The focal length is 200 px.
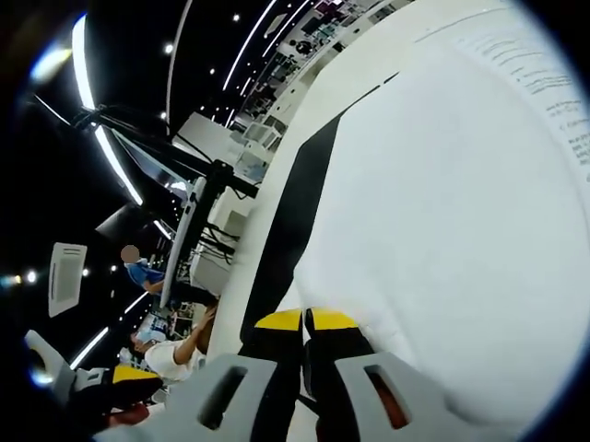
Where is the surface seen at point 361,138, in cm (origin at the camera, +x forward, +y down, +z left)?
(16.2, -8.1, -5.5)

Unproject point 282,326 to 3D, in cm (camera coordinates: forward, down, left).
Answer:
(8.2, 4.7, 0.9)

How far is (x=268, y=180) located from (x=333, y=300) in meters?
0.360

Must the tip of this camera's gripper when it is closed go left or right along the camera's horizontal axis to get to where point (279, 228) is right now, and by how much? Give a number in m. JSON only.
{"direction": "left", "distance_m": 0.032}

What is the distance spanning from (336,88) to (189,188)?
0.355 metres

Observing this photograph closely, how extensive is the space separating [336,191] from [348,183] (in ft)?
0.048

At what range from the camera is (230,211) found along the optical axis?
1808mm

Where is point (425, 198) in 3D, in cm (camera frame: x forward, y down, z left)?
(8.4, -1.4, -6.2)

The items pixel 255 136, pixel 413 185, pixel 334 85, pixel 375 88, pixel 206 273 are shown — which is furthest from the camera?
pixel 255 136

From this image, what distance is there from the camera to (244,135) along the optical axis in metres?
2.884

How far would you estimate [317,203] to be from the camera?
0.186 metres

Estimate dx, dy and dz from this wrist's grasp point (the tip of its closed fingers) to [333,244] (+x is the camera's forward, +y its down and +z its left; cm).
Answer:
(1.1, -4.8, -1.8)

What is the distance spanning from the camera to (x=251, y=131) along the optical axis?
9.189ft

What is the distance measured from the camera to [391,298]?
0.258ft

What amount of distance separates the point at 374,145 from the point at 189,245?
391mm

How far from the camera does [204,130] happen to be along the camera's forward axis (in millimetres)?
3757

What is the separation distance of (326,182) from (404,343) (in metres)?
0.155

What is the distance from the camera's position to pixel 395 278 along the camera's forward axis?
8.2cm

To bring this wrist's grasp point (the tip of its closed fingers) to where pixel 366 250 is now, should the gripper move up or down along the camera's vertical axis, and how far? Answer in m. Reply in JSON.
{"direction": "up", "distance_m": 0.048}

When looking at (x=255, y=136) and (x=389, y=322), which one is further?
(x=255, y=136)

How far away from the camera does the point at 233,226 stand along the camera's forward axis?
1.745 metres

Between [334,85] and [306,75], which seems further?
[306,75]

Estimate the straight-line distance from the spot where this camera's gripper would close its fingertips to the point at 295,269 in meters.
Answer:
0.048

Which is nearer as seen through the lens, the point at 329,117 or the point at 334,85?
the point at 329,117

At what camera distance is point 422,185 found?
0.289 ft

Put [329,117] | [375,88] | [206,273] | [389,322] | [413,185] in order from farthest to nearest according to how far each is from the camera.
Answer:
[206,273], [329,117], [375,88], [413,185], [389,322]

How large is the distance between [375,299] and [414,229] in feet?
0.128
